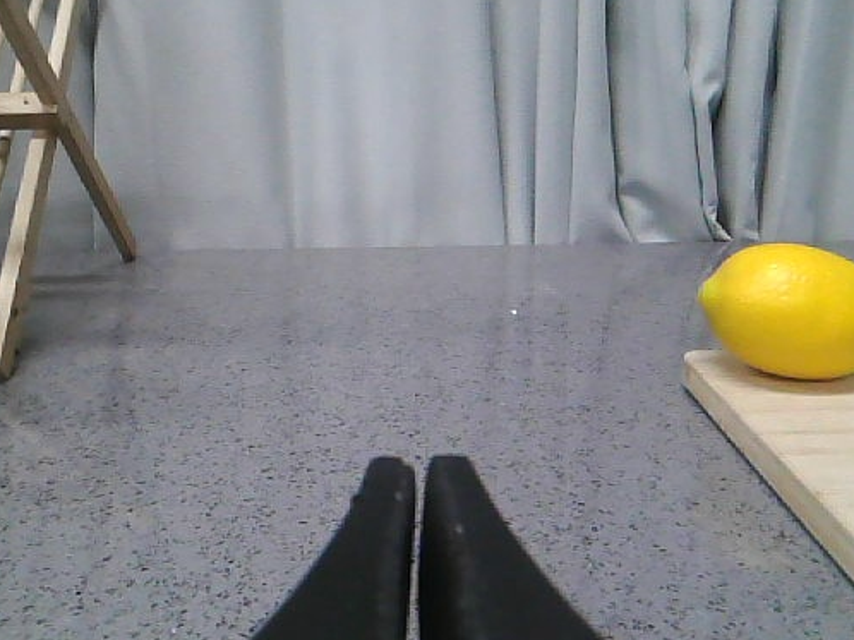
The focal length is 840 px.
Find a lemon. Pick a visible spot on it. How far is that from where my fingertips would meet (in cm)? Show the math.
Where the fingertips would meet: at (418, 517), depth: about 11.6 cm
Lemon: at (799, 311), depth: about 38.4 cm
Forward = object depth - fingertip depth = 38.4 - 11.6 = 26.8 cm
Right of the fingertips: about 17.1 cm
Down from the fingertips: about -1.7 cm
Total distance = sqrt(forward^2 + right^2 + down^2) = sqrt(26.8^2 + 17.1^2 + (-1.7)^2) = 31.8 cm
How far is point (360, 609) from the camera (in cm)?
7.7
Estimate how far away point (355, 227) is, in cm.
78.1
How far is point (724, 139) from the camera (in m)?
0.752
